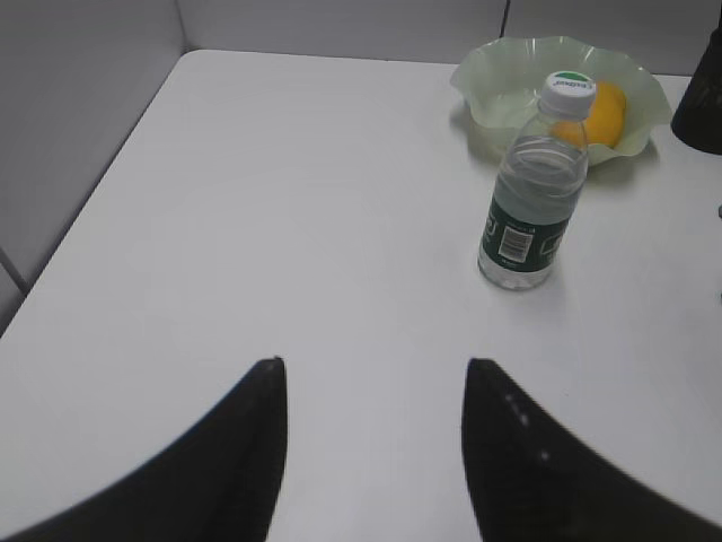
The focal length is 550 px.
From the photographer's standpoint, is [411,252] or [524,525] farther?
[411,252]

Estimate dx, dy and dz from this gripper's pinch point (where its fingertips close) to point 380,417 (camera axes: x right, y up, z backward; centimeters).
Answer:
(1.1, -8.0, -25.4)

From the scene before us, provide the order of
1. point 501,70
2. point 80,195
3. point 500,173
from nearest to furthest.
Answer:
point 500,173
point 80,195
point 501,70

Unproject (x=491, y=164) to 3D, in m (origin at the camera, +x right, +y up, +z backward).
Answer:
(0.132, 0.088, -0.563)

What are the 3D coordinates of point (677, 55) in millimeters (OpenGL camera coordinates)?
(381, 235, -674)

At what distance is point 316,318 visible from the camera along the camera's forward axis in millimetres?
429

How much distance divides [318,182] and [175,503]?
1.583ft

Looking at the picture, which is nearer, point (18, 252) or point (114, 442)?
point (114, 442)

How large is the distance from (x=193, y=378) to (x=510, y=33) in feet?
1.767

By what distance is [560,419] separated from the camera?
376 mm

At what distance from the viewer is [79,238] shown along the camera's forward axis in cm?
48.3

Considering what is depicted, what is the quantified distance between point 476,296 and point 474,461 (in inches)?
13.65

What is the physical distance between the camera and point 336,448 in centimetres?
36.0

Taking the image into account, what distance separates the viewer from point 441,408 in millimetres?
380

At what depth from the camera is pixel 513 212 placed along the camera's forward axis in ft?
1.309

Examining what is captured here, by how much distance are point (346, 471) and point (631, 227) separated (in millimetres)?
335

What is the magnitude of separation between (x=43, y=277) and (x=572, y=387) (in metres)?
0.416

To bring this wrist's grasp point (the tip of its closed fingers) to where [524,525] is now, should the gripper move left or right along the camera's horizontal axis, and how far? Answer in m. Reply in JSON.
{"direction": "right", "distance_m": 0.021}

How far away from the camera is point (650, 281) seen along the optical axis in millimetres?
460

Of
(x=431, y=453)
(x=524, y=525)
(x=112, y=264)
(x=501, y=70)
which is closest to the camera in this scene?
(x=524, y=525)

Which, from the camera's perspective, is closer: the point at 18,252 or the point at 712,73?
the point at 18,252

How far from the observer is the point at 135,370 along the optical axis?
39.7cm

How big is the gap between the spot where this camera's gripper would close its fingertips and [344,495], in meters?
0.249

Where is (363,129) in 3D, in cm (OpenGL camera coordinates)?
(0.3, 13.2, -60.3)

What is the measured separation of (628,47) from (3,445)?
0.733m

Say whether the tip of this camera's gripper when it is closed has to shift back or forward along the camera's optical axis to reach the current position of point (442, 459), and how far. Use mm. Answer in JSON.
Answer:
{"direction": "forward", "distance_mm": 236}

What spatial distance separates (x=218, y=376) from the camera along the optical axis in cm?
39.4
